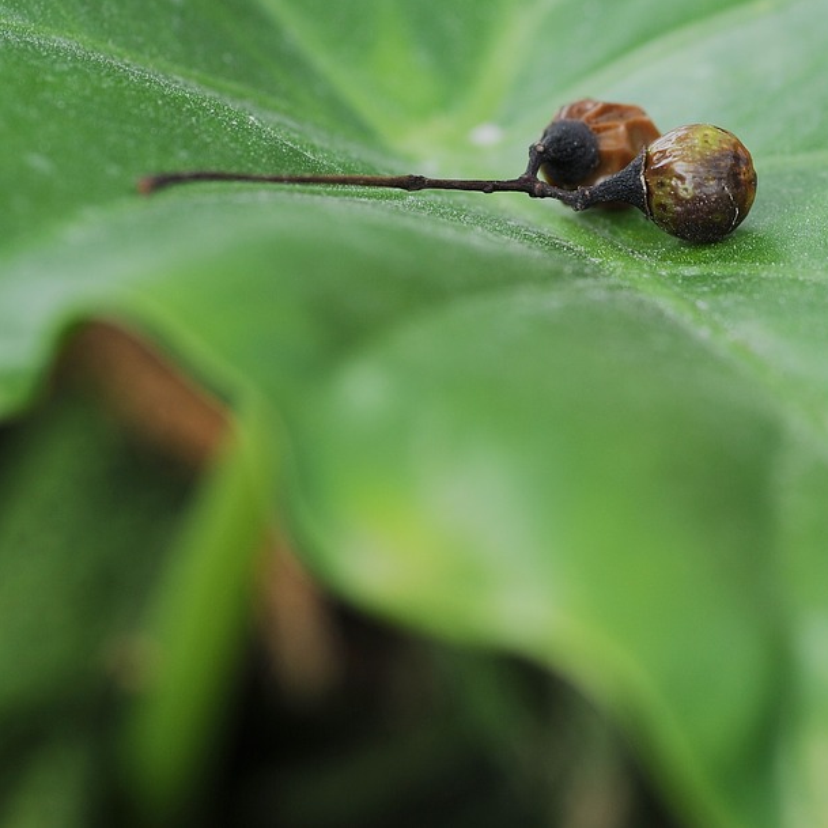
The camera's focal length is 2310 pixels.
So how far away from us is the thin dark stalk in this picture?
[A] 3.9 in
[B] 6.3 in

B

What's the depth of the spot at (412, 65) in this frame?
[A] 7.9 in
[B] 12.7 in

A

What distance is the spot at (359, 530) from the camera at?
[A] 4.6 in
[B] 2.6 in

A

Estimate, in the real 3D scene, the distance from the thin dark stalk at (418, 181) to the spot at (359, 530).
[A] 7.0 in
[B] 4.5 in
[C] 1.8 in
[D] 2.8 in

C

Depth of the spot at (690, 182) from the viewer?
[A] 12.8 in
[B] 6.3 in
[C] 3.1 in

B

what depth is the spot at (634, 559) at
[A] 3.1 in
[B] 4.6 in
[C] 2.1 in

B

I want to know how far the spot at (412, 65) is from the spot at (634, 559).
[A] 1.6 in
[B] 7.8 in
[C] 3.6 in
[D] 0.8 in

C

